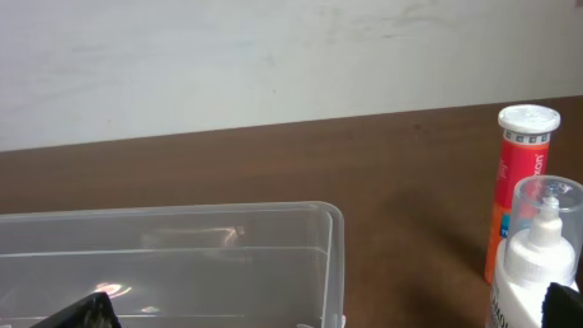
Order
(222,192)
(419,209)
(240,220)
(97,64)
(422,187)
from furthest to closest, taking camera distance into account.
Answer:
(97,64) > (222,192) > (422,187) > (419,209) > (240,220)

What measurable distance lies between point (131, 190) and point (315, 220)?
33.9 cm

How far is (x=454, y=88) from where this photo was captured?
59.3 cm

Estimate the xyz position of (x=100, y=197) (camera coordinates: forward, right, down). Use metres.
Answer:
(0.516, -0.233, 0.041)

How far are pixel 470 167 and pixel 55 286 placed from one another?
0.42 meters

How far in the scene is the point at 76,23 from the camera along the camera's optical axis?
59.3 centimetres

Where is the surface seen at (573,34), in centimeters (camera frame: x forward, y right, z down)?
(53.8, 38.5, -17.6)

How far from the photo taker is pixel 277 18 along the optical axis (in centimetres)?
56.5

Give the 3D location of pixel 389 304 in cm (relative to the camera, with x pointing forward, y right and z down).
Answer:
(30.8, 7.4, 10.6)

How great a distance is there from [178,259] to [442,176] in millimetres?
295

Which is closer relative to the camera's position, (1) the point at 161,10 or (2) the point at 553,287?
(2) the point at 553,287

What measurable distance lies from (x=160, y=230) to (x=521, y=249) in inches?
8.70

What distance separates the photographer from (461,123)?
0.56 m

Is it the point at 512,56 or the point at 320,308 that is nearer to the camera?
the point at 320,308

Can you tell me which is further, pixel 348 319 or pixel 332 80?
pixel 332 80

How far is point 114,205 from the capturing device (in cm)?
49.5

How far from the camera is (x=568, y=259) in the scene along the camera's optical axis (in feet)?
0.58

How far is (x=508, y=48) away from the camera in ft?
1.83

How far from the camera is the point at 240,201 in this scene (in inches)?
18.26

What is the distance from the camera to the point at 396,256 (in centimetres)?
35.1

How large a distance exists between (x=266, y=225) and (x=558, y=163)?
35.6cm

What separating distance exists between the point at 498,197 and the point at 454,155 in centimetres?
21.6

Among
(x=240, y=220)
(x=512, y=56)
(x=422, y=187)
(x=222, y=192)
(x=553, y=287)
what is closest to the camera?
(x=553, y=287)
